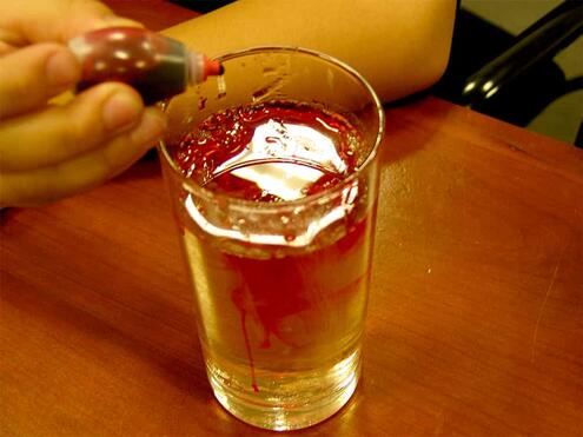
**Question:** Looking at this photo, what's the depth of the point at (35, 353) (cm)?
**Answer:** approx. 48.4 cm

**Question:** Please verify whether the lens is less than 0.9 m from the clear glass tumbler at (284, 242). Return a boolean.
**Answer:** true

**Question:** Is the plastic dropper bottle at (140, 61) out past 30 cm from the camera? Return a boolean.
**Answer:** true

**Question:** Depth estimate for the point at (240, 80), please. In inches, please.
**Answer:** approx. 17.2 in

